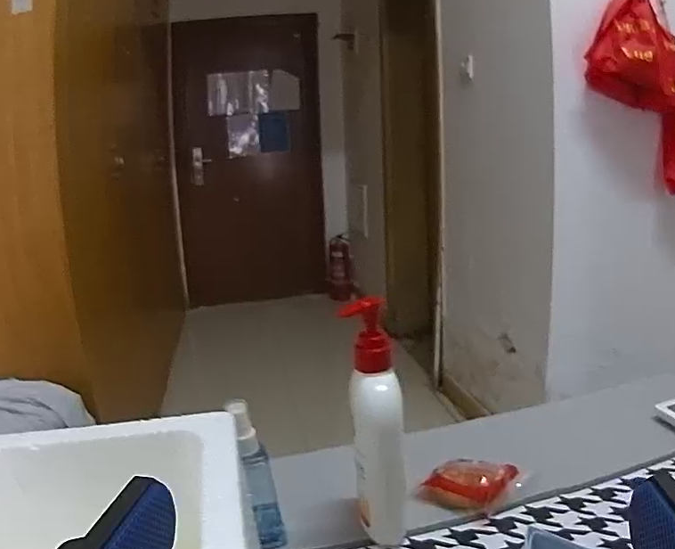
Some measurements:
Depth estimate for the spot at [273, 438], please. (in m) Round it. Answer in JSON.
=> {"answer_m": 2.1}
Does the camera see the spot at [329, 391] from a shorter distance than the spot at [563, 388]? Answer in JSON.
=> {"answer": false}
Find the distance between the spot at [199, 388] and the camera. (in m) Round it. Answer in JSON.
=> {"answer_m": 2.6}
